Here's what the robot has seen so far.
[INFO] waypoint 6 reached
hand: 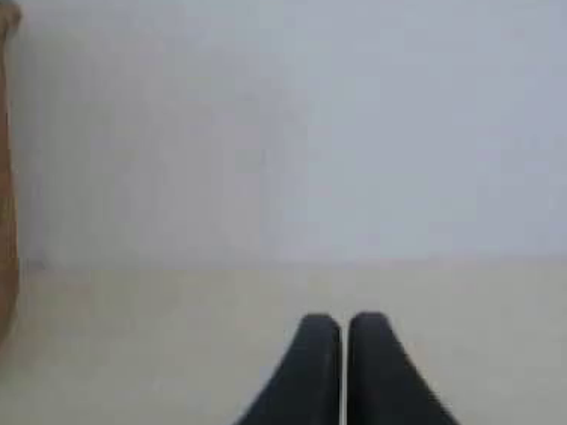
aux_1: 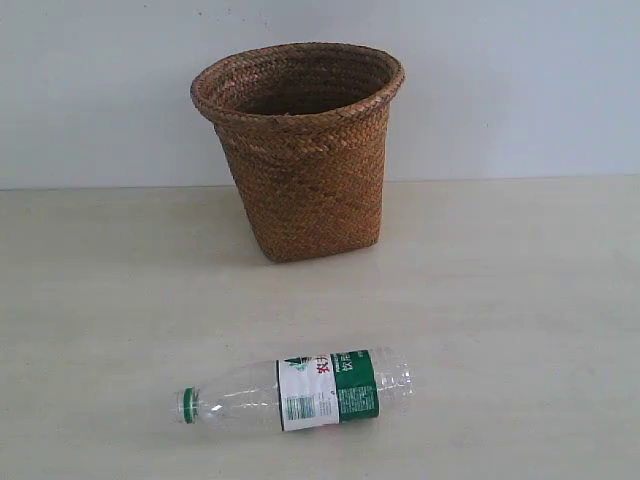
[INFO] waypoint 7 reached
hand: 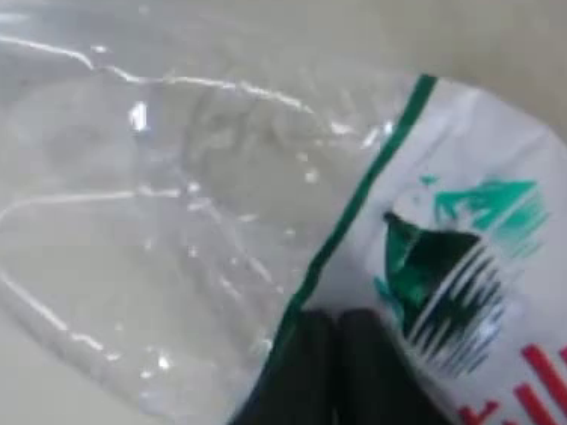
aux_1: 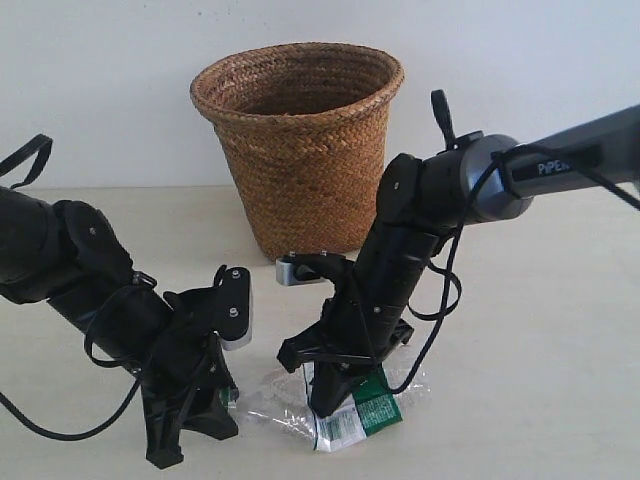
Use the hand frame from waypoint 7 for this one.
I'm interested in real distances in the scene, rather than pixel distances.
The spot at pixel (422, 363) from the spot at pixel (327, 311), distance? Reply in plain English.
distance from the spot at pixel (422, 363) to the spot at pixel (327, 311) is roughly 0.022 meters
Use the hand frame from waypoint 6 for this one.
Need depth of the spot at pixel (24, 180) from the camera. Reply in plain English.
The depth of the spot at pixel (24, 180) is 0.665 meters.
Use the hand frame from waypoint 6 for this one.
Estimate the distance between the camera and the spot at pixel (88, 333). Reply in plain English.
The distance between the lens and the spot at pixel (88, 333) is 0.599 meters.
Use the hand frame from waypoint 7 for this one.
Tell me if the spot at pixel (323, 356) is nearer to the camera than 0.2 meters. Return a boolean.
true
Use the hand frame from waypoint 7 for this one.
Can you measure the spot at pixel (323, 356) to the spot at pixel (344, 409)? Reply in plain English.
Taking depth into account, the spot at pixel (323, 356) and the spot at pixel (344, 409) are 0.007 meters apart.
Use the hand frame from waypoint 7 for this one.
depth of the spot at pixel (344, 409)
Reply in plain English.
Relative to the camera, the spot at pixel (344, 409) sits at a depth of 0.099 meters.
